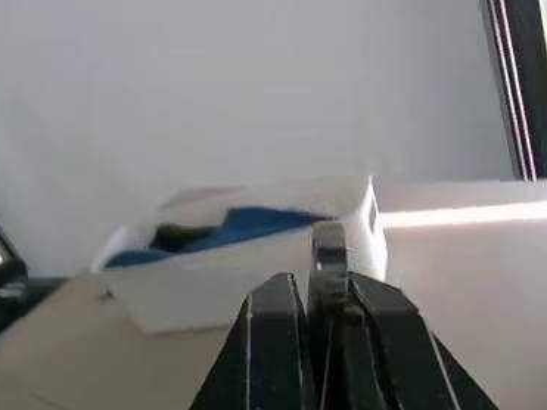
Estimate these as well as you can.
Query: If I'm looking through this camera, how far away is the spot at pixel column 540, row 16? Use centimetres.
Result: 84
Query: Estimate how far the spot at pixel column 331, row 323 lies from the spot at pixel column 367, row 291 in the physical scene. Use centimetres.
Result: 1
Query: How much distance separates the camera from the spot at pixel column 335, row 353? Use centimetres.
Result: 7
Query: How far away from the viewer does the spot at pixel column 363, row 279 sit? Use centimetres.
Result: 9
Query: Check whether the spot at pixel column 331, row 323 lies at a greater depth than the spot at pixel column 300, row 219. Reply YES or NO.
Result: NO
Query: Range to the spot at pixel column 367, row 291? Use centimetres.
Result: 8
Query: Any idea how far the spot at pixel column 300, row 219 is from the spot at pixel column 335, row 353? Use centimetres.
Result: 46
